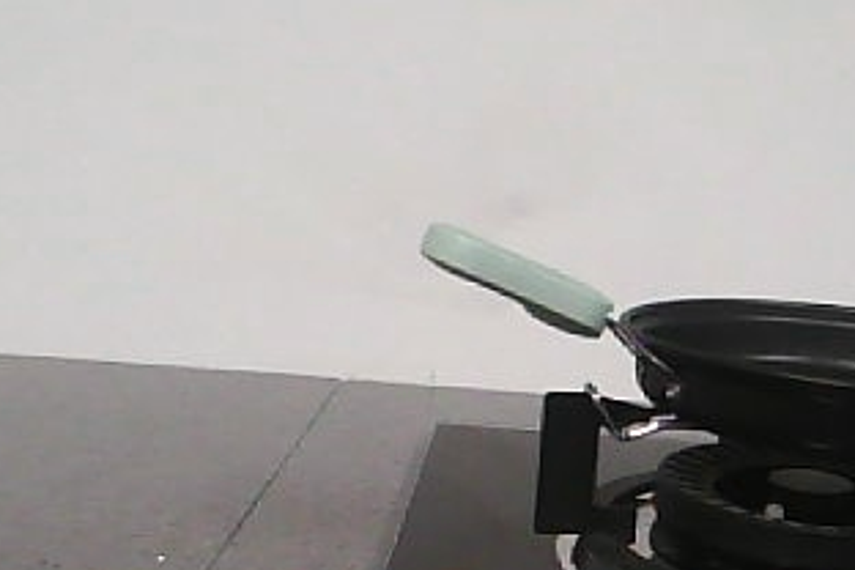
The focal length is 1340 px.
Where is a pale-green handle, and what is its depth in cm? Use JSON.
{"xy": [554, 300], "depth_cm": 40.6}
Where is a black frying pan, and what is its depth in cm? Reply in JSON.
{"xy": [853, 398], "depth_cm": 38.8}
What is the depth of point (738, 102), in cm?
71.7
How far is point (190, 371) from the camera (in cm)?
74.2
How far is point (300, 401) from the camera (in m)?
0.691
